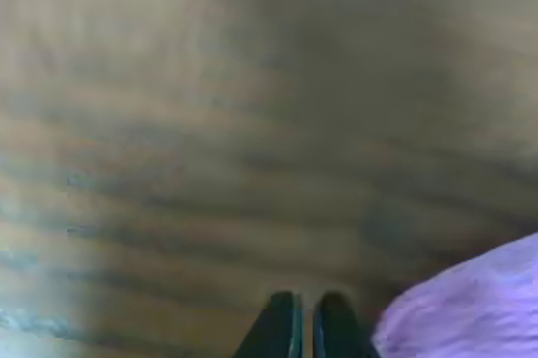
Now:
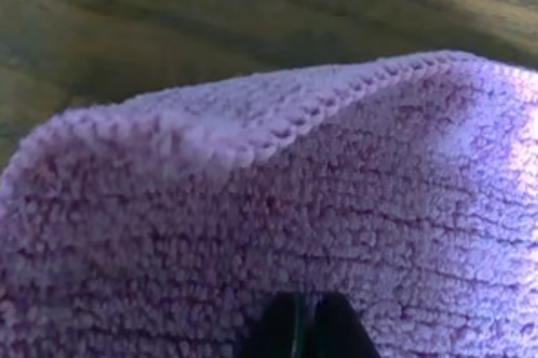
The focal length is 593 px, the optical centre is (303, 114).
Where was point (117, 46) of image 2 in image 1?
[430, 224]
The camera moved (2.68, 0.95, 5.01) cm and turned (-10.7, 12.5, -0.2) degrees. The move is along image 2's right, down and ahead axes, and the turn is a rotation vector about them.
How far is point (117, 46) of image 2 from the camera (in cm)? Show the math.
In image 1: (430, 224)
Lens distortion: small
With the camera's turn undone = (430, 224) rotated by (10.7, -12.5, 0.2) degrees = (297, 111)
Parallax in x = 297 - 117 = 180 px
Pixels from centre = 297 - 303 = -6 px
Depth = (focal length * move right - pixels from centre * move ahead) / parallax = (593 * 2.68 - (-6) * 5.01) / 180 = (1589.24 - (-30.06)) / 180 = 1619.3 / 180 = 9.0 cm
